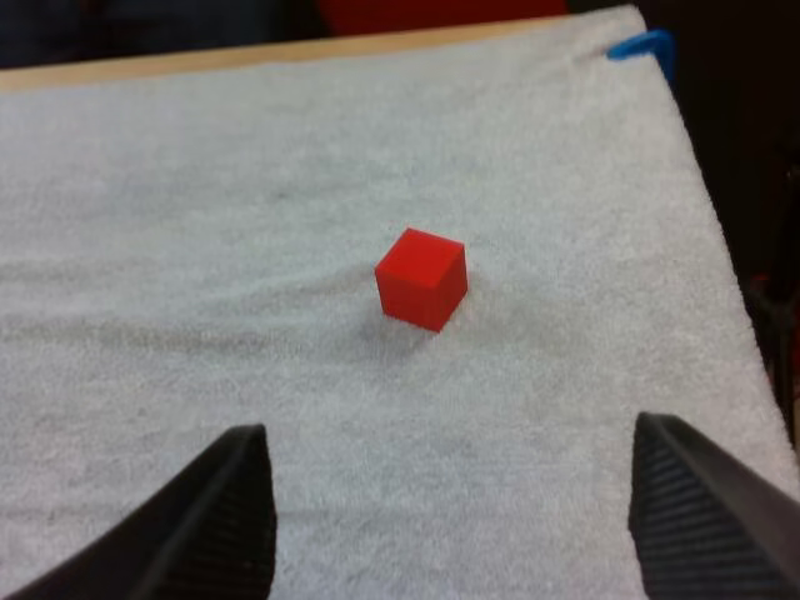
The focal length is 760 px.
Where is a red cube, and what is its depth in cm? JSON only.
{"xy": [420, 275], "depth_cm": 43.3}
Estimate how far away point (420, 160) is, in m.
0.57
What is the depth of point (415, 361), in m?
0.44
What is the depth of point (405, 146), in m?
0.58
